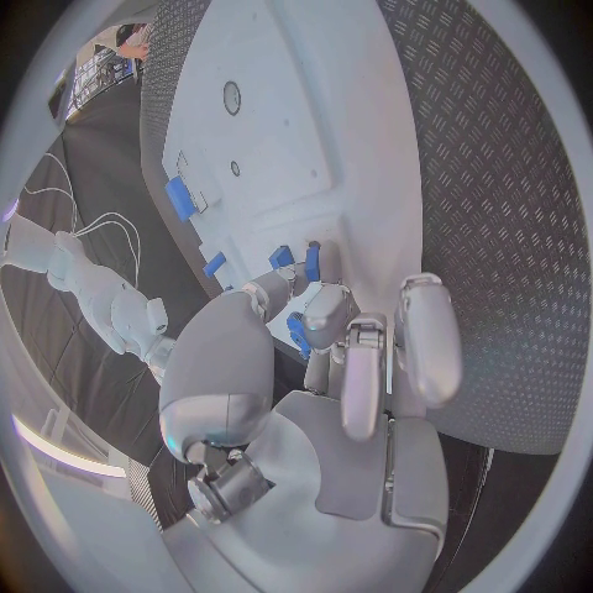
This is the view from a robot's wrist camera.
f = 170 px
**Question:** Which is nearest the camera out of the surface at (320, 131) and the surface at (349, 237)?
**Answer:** the surface at (320, 131)

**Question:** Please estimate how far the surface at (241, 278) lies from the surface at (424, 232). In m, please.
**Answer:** 0.248m

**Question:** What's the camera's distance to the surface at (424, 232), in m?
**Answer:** 0.085m

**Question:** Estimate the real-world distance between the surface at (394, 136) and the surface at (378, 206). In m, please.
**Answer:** 0.035m

